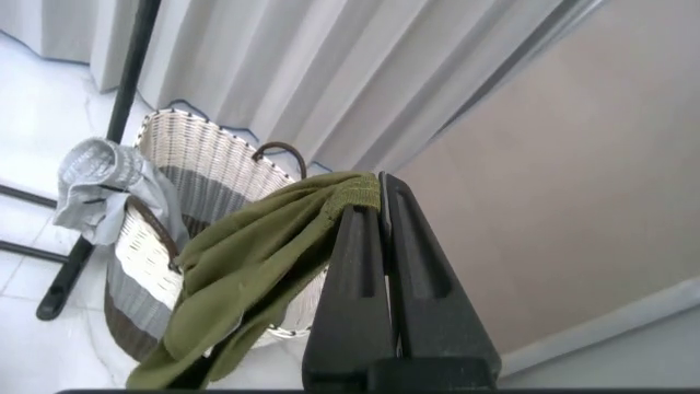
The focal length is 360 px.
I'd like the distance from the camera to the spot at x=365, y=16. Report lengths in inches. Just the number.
44
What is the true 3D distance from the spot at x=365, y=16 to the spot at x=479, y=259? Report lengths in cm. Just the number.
84
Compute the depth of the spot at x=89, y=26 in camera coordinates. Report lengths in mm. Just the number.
1123
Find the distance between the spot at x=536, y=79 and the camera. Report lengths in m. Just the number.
1.03
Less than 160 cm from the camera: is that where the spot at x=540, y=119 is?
yes
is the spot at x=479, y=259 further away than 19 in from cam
yes
